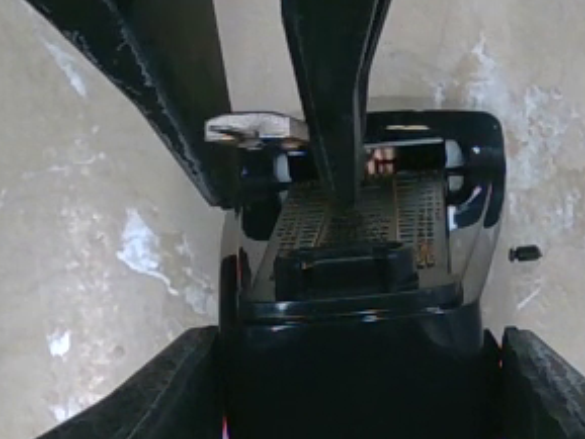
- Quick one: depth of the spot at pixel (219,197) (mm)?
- 191 mm
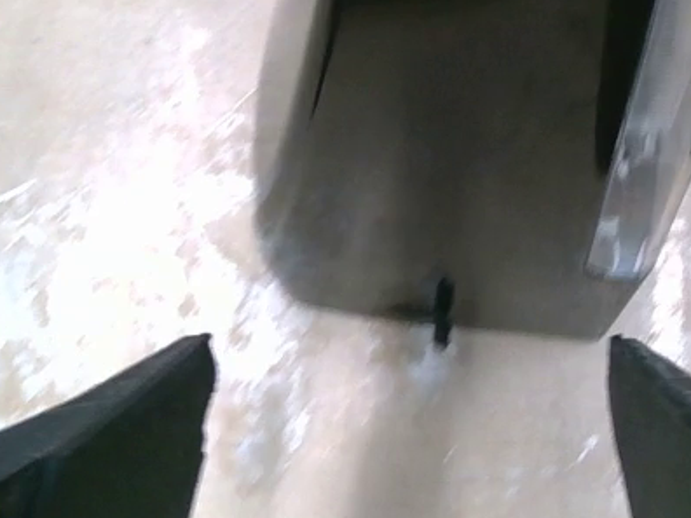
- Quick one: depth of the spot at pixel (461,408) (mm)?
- 223 mm
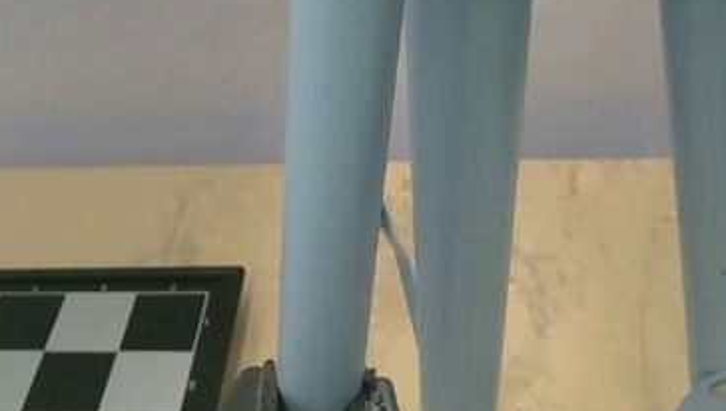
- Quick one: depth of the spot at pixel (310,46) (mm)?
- 103 mm
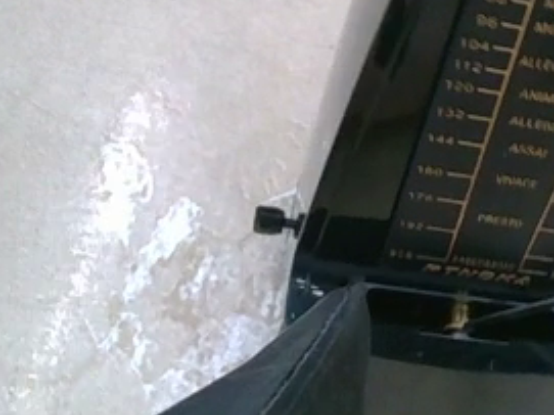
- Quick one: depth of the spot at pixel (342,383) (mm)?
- 128 mm
